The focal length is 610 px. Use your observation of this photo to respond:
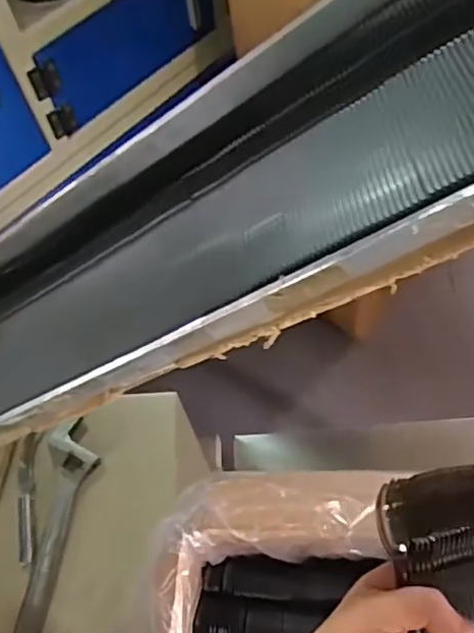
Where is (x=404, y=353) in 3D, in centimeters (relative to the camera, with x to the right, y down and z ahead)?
(44.9, 10.1, 161.0)

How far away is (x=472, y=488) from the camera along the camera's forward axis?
0.34 meters

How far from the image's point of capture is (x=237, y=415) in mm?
1512

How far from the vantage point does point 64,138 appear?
1073mm

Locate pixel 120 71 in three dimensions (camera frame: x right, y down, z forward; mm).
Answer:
(-192, -406, 1078)

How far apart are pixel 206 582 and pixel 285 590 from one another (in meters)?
0.09

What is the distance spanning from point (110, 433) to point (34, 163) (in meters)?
0.50

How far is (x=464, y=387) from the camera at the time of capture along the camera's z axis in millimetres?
1537

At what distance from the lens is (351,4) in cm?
32.9

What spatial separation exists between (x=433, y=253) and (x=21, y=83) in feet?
2.85

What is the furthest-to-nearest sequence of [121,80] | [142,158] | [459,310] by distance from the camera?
[459,310] > [121,80] > [142,158]

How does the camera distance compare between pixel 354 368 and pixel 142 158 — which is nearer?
pixel 142 158

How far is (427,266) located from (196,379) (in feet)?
3.89

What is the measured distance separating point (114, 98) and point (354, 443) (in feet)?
3.33

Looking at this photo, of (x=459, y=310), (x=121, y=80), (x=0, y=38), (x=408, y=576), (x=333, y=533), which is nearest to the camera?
(x=408, y=576)

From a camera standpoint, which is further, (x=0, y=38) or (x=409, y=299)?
(x=409, y=299)

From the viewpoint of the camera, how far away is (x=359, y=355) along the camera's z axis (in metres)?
1.62

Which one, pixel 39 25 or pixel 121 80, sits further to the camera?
pixel 121 80

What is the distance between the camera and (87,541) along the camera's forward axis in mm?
742

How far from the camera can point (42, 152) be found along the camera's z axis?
106.4 cm

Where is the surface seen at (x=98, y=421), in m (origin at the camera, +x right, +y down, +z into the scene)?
(-0.183, 0.141, 0.823)

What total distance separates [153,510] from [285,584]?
215 mm

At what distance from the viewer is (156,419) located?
2.688 ft
